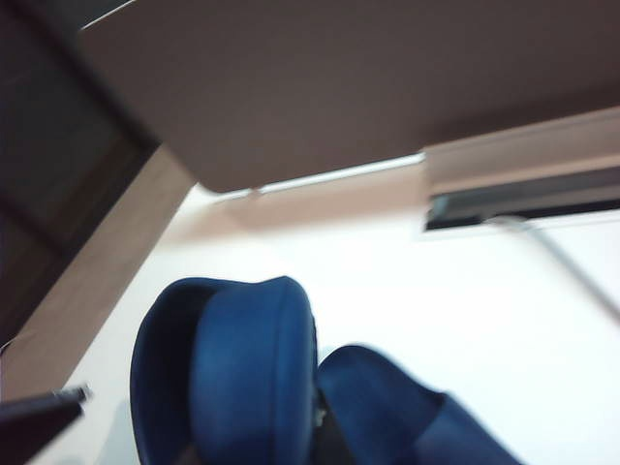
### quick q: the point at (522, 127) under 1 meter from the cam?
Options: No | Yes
Yes

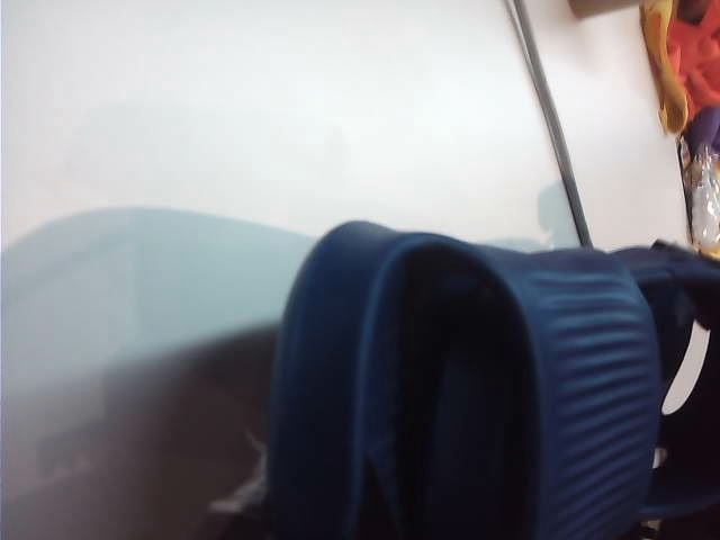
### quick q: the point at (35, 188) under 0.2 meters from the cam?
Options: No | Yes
Yes

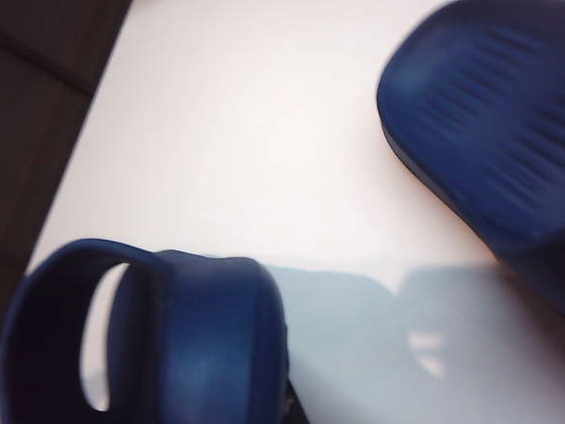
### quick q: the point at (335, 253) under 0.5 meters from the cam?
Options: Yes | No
Yes

